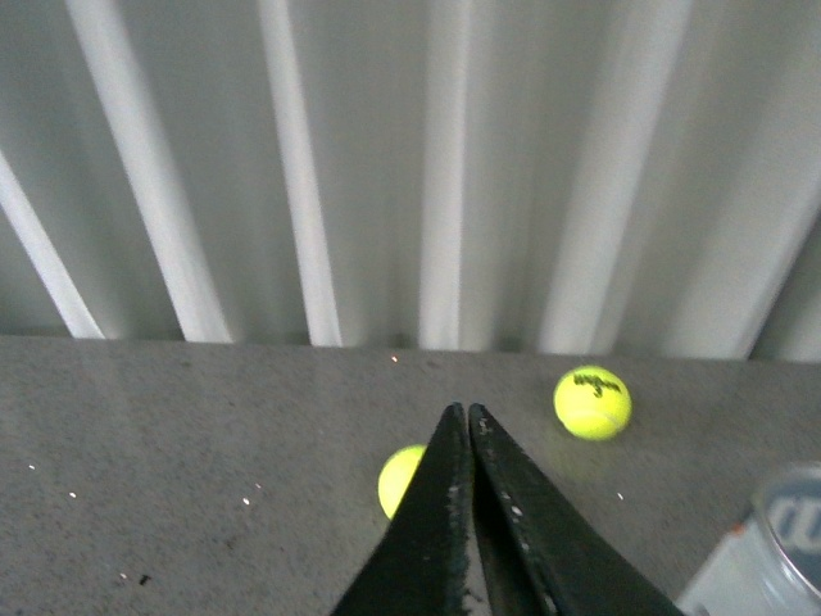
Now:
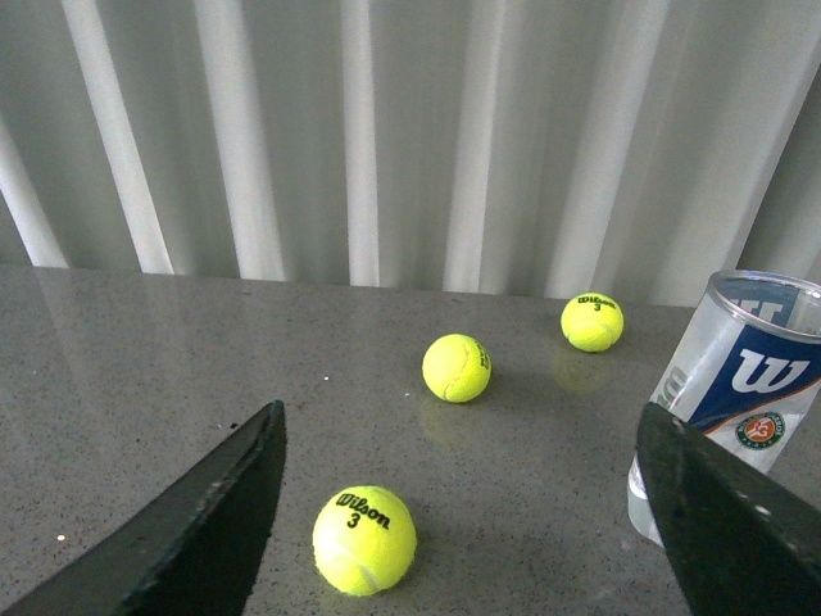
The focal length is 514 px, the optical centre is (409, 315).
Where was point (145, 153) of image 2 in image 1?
[44, 211]
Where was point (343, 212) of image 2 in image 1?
[292, 266]
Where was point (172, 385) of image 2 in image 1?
[76, 515]
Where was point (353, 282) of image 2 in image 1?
[313, 341]
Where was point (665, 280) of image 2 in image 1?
[680, 329]
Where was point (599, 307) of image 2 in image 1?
[600, 392]
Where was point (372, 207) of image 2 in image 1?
[325, 263]
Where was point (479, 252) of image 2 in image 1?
[456, 308]
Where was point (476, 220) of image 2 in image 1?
[451, 273]
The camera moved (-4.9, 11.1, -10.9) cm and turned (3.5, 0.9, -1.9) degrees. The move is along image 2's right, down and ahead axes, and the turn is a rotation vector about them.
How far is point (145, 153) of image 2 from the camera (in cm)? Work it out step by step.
Match in image 1: (44, 211)
Lens distortion: small
Without the rotation = (44, 211) rotated by (-3.5, -0.9, 1.9) degrees = (39, 230)
Shift in x = 39 − 145 = -106 px
Pixels from centre = 39 − 409 = -370 px
Depth = (focal length × move right − pixels from centre × move ahead) / shift = (514 × (-4.9) − (-370) × (-10.9)) / (-106) = (-2518.6 − 4033) / (-106) = -6551.6 / (-106) = 61.8 cm
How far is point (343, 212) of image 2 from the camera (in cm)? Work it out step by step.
Match in image 1: (292, 266)
Lens distortion: small
Without the rotation = (292, 266) rotated by (-3.5, -0.9, 1.9) degrees = (285, 293)
Shift in y = 293 − 212 = 81 px
Pixels from centre = 293 − 315 = -22 px
Depth = (focal length × move down − pixels from centre × move ahead) / shift = (514 × 11.1 − (-22) × (-10.9)) / 81 = (5705.4 − 239.8) / 81 = 5465.6 / 81 = 67.5 cm
